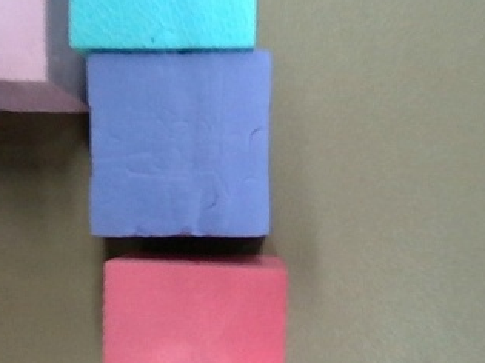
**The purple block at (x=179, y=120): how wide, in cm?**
5.7cm.

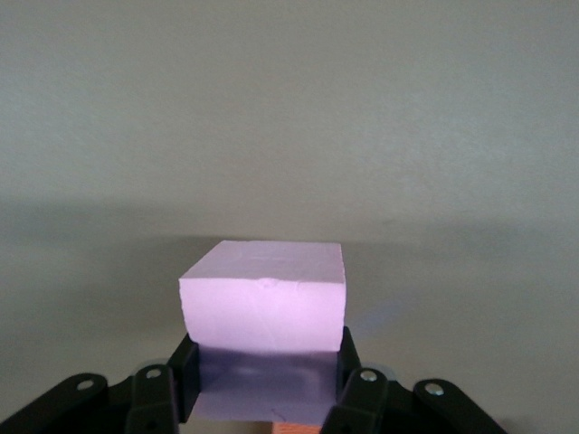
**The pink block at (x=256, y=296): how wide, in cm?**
6.1cm.

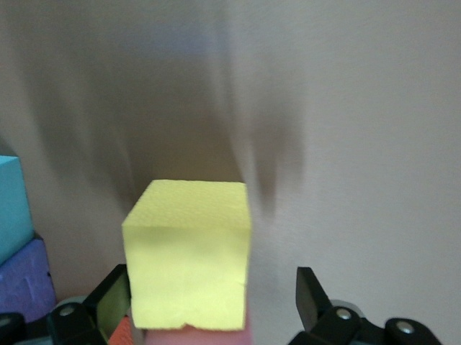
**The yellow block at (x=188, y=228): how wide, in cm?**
5.6cm.

